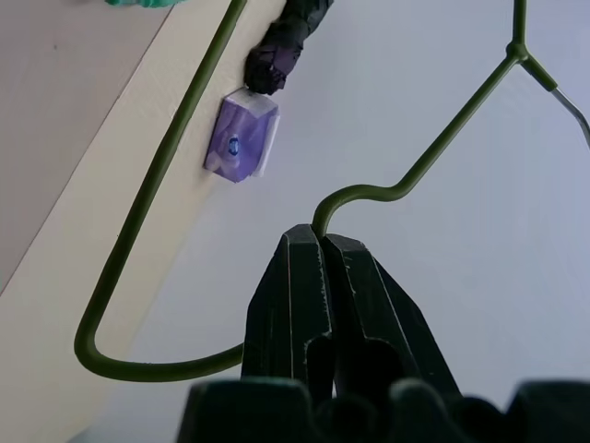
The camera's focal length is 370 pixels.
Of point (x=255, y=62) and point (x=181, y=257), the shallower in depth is point (x=255, y=62).
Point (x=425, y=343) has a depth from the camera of 61 mm.
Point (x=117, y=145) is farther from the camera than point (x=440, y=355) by 233 mm.
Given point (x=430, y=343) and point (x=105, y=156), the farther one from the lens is point (x=105, y=156).
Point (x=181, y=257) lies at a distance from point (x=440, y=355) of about 617 mm.
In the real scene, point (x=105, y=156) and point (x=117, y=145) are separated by 16 mm, point to point.
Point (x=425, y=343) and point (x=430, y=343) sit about 1 mm from each other.
